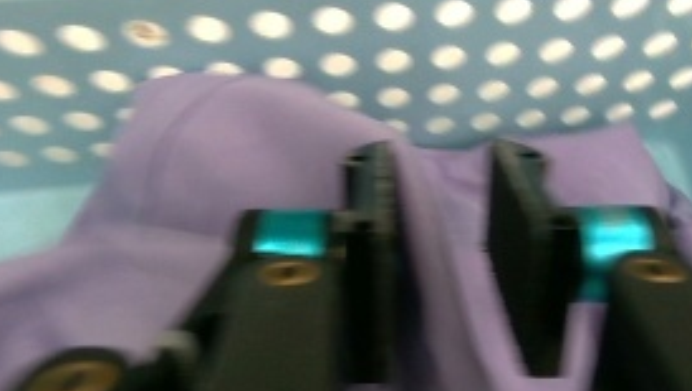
Input: Which one is closer to the lens, the surface at column 630, row 185 or the surface at column 604, row 51, in this image?
Output: The surface at column 604, row 51 is the nearer one.
Input: Check whether the distance from the camera to the surface at column 104, row 145 is below 8 cm.
Output: No
Input: Can you see whether the surface at column 44, row 205 or the surface at column 16, row 74 is farther from the camera?
Output: The surface at column 44, row 205 is the farther one.
Input: Report the depth value at the surface at column 243, row 44. Give it in cm.
Output: Looks like 14.0 cm.
Input: How far does the camera sit from the surface at column 165, row 59 (cm)?
Output: Approximately 14.2 cm.
